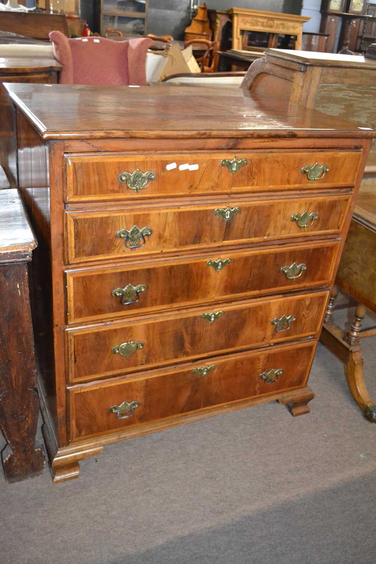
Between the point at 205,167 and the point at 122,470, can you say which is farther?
the point at 122,470

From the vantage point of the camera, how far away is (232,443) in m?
2.07

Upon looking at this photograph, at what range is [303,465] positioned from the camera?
1997 millimetres

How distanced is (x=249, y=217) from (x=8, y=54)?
3.21 meters

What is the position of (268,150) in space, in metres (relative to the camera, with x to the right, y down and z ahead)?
(0.26, -0.42, 1.53)

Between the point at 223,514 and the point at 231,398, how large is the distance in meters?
0.46

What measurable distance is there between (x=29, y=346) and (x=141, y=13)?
9.58 meters

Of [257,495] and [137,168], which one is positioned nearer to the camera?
[137,168]

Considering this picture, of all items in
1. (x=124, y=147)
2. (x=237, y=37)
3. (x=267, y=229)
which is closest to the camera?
(x=124, y=147)

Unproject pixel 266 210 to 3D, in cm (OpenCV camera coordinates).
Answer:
(27, -25, 163)

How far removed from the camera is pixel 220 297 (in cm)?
174

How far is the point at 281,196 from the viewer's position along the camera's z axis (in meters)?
1.64

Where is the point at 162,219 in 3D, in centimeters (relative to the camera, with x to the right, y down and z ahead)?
(-8, -20, 147)

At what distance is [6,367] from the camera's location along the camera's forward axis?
1575 millimetres

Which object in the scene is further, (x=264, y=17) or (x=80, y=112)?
(x=264, y=17)

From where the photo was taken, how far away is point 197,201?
1.50m

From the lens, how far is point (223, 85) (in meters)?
3.88

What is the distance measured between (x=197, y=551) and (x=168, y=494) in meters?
0.24

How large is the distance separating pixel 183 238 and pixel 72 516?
107 cm

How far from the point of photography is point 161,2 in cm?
956

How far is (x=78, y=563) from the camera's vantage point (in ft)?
5.08

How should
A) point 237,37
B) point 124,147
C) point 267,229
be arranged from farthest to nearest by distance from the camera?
point 237,37 → point 267,229 → point 124,147

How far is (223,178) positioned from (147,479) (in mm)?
1195
